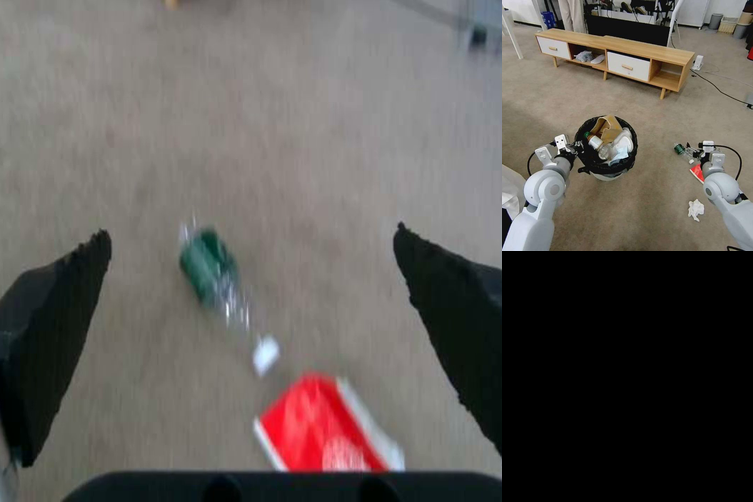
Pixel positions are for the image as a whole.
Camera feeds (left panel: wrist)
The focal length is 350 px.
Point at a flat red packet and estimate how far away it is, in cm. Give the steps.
Position in the image: (322, 435)
Edge pixels: (254, 421), (375, 421)
Size in the image = 375 - 254 = 121 px
Real size ≈ 12.5 cm
Distance = focal length × real size / size in the image = 350 × 12.5 / 121 = 36.2 cm
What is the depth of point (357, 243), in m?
0.55
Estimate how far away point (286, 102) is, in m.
0.72
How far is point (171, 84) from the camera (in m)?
0.71
